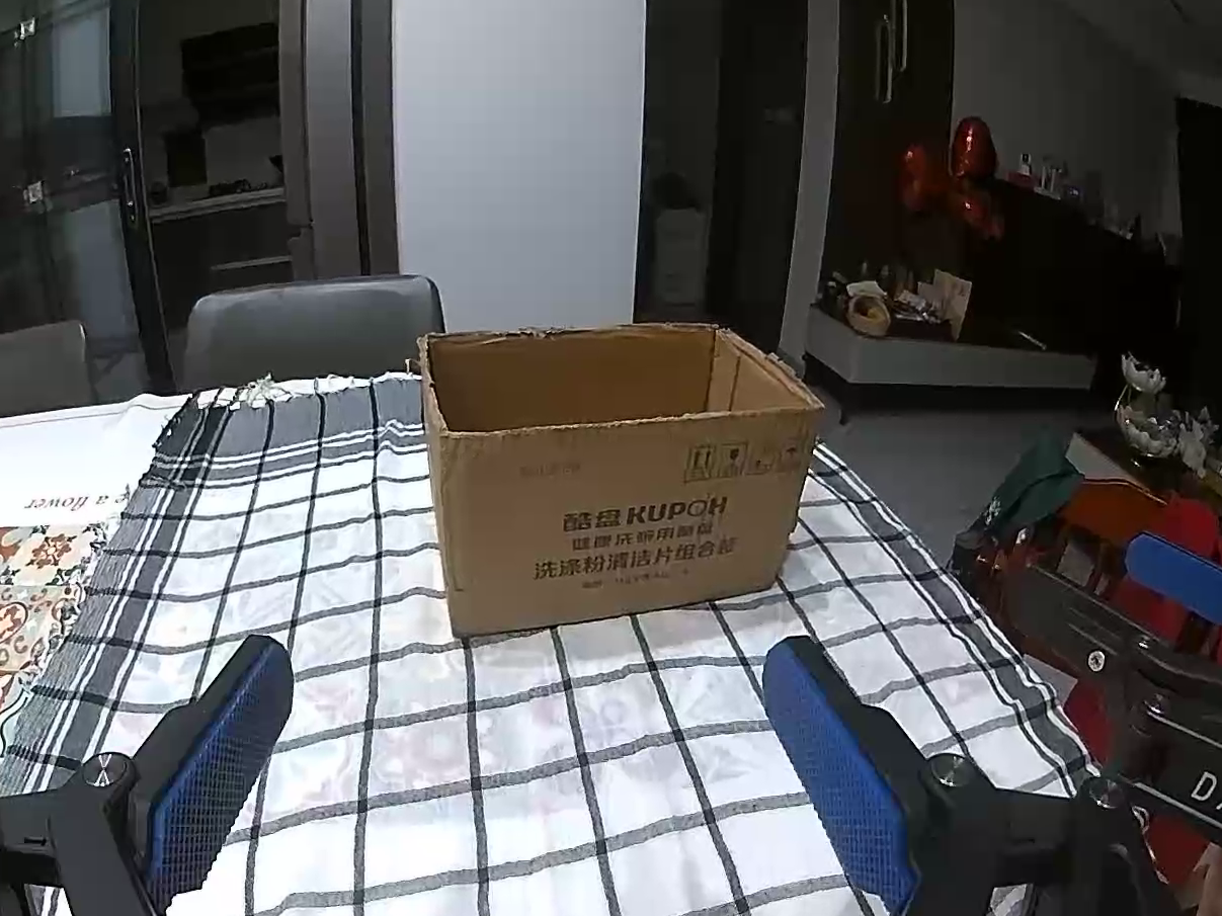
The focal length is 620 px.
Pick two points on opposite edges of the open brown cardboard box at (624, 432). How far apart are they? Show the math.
True size ≈ 20.8 cm
Opposite edges: (614, 326), (643, 611)
Size in pixels = √((643 − 614)² + (611 − 326)²) = 286 px
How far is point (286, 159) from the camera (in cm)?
147.3
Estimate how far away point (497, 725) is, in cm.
33.2
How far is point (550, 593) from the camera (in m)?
0.382
